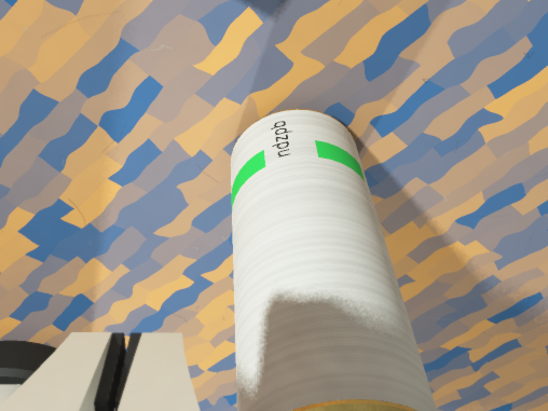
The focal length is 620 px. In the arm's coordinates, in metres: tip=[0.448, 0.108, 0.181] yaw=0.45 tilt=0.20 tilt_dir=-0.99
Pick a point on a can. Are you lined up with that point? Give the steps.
Can: at (315, 276)
Going straight down, the gripper lands at: (175, 4)
Gap right in the picture ≈ 0.042 m
Gap up in the picture ≈ -0.042 m
Picture right, in the arm's axes = (cos(yaw), sin(yaw)) = (cos(0.45), sin(0.45)) = (0.900, 0.435)
Picture up, in the arm's axes = (-sin(yaw), cos(yaw)) = (-0.435, 0.900)
Move = gap right × picture right + gap up × picture up = 0.042 × (0.900, 0.435) + (-0.042) × (-0.435, 0.900) = (0.056, -0.020) m
New position = tip + move = (0.448, 0.108) + (0.056, -0.020) = (0.504, 0.088) m
Length of the move = √(0.056² + (-0.020)²) = 0.059 m
Lined up (within 0.02 m)? 0.059 ≥ 0.02, so no
